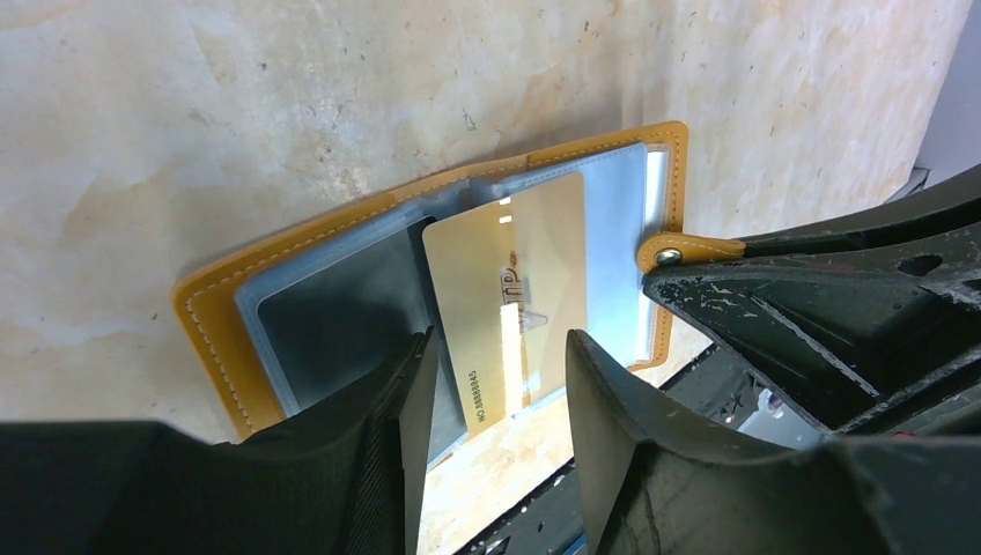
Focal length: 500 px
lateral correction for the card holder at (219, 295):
left
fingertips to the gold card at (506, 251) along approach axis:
20 millimetres
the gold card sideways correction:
right: 2 millimetres
